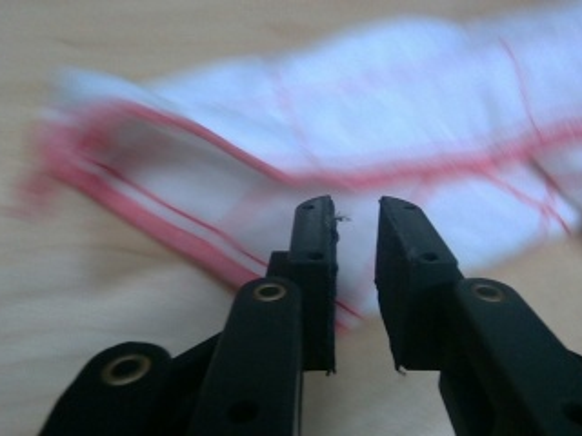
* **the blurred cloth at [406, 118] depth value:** 0.191 m
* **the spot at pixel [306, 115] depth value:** 0.182 m
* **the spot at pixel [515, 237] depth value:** 0.167 m
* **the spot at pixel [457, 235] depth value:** 0.167 m
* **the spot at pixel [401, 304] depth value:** 0.076 m
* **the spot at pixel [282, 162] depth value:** 0.158 m
